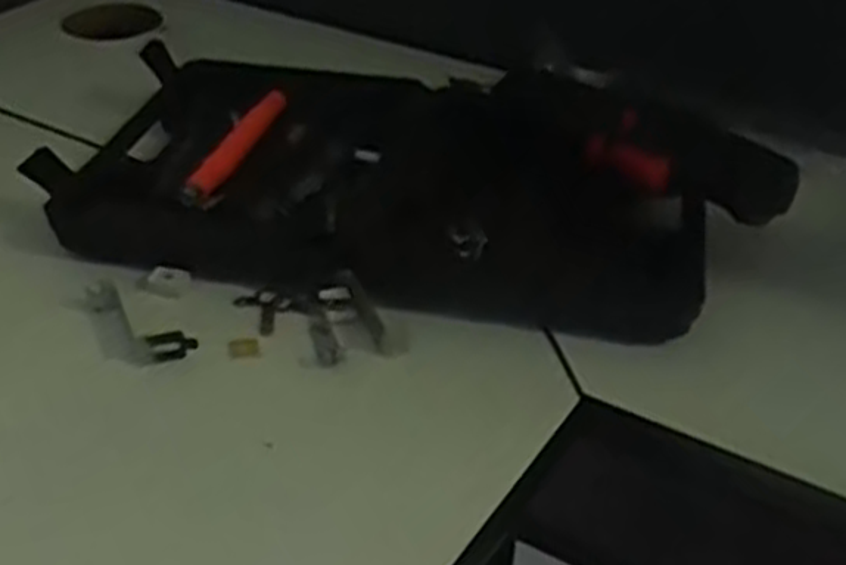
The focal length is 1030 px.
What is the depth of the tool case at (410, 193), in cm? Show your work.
Endpoints: (21, 164), (703, 265)
Physical size ≈ 38.8 cm
Size in pixels = √((703 - 21)² + (265 - 164)²) = 689 px
Distance = focal length · physical size / size in pixels = 1030 · 38.8 / 689 = 58.0 cm
